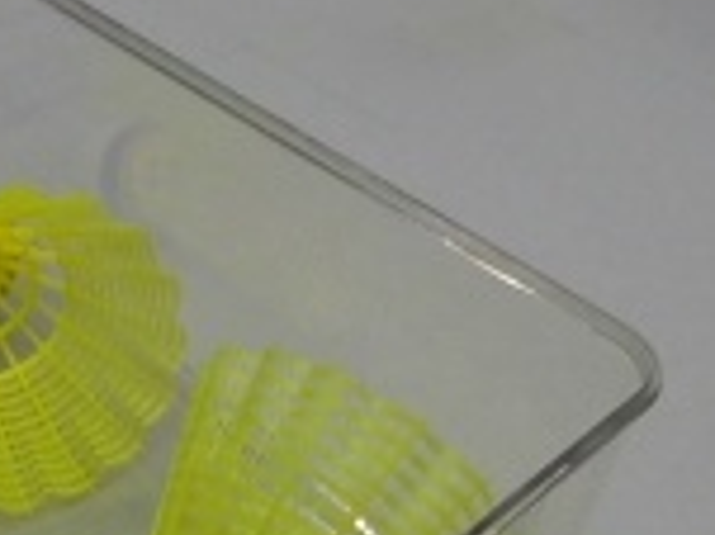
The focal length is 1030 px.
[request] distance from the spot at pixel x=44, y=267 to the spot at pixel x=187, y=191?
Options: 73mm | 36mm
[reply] 36mm
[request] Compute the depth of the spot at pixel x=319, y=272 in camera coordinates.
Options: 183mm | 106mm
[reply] 183mm
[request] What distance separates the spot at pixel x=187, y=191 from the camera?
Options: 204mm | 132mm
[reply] 204mm
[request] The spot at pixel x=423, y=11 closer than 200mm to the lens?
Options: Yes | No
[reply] No
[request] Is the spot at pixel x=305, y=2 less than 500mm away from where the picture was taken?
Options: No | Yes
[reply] Yes
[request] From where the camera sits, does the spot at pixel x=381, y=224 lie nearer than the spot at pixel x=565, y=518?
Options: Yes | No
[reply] No
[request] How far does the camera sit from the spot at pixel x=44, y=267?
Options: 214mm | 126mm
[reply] 214mm
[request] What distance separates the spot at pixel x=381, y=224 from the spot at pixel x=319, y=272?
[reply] 19mm.
